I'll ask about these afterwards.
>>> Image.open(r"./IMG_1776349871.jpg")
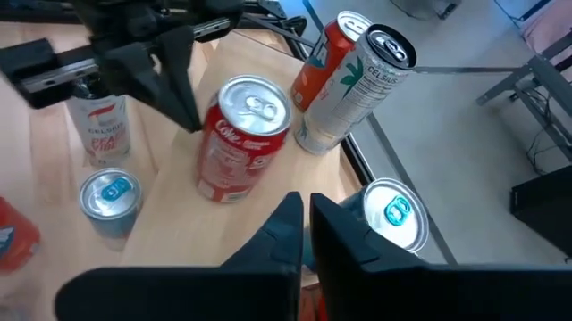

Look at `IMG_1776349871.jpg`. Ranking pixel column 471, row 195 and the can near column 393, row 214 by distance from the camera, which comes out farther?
The more distant is pixel column 471, row 195.
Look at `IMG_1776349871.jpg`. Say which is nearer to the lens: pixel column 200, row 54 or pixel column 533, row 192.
Pixel column 200, row 54 sits closer.
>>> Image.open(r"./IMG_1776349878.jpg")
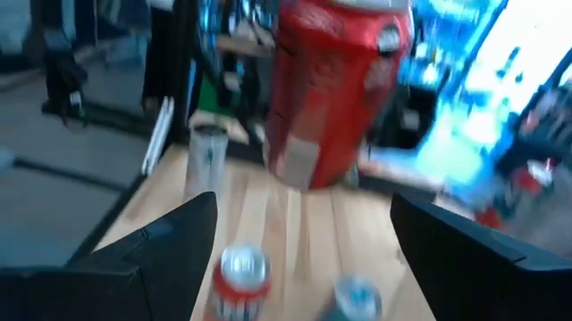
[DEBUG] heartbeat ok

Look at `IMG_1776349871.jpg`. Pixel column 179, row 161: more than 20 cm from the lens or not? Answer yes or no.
Yes.
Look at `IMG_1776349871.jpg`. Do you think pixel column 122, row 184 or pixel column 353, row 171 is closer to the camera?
It looks like pixel column 122, row 184 is nearer.
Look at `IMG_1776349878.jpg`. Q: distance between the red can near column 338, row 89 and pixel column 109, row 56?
About 352.8 cm, straight-line.
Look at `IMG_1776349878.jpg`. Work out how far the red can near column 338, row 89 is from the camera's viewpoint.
The camera is 14.1 cm from the red can near column 338, row 89.
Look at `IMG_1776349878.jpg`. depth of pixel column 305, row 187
About 19.2 cm from the camera.
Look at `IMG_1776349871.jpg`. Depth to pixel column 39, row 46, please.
Approximately 18.6 cm.
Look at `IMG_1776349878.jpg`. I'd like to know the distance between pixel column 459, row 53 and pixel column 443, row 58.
They're about 20.3 cm apart.
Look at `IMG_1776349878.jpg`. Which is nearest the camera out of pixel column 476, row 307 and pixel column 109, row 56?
Going with pixel column 476, row 307.
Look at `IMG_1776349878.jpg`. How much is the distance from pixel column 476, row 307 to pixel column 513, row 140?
377.4 cm or so.
